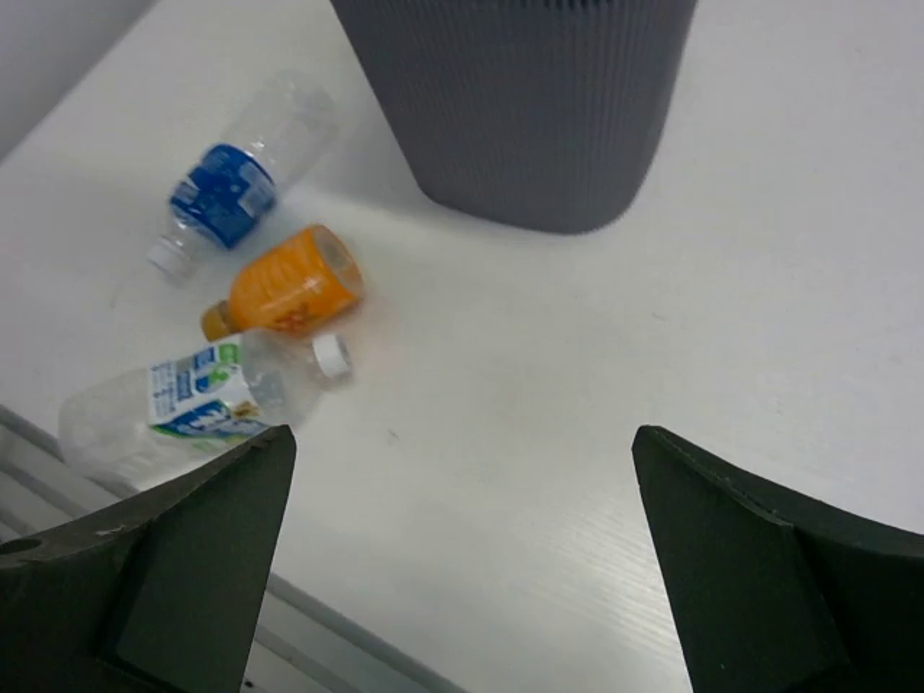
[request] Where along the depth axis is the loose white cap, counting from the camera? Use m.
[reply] 0.383
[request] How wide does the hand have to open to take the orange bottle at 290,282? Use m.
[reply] 0.063
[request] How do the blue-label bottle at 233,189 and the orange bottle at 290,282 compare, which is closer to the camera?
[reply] orange bottle
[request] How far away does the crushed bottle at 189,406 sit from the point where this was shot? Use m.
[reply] 0.362
